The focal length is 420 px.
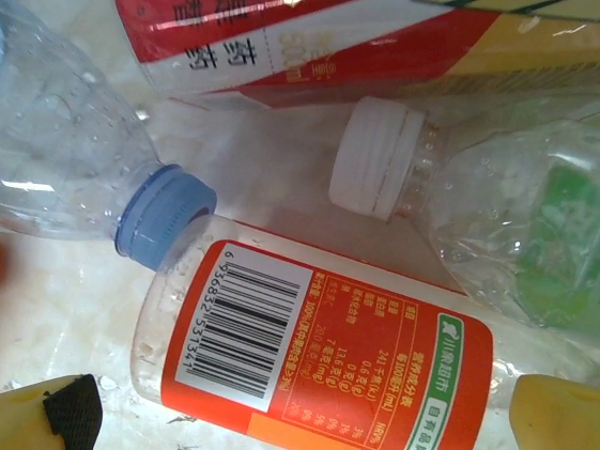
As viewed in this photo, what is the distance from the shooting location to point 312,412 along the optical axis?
0.096 m

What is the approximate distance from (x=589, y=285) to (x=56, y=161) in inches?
5.52

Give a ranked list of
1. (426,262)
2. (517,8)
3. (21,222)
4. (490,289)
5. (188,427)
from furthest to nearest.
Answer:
(188,427)
(426,262)
(21,222)
(490,289)
(517,8)

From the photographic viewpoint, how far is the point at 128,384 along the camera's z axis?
177 mm

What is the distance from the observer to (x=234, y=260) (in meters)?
0.099

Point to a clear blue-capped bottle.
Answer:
[47, 137]

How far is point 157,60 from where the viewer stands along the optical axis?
9.7cm

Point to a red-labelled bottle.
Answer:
[329, 351]

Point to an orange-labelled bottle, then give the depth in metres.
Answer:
[324, 383], 0.095 metres

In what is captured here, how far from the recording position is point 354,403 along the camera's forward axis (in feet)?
0.311

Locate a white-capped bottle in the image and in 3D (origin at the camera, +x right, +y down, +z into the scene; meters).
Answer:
(495, 222), at (0.046, 0.000, 0.099)

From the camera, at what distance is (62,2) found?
0.539ft

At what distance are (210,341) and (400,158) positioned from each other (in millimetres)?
64

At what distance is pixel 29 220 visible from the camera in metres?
0.126

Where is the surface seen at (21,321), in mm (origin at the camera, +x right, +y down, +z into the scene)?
(-124, 43, 185)

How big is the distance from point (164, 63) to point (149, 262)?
0.184ft

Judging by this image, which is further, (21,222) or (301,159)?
(301,159)

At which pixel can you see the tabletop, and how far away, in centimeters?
[51,309], 18.1 centimeters

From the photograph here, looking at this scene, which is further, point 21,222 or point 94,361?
point 94,361

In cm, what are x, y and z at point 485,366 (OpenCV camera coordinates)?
(4.4, 3.3, 9.7)

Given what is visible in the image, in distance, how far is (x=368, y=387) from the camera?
0.094m
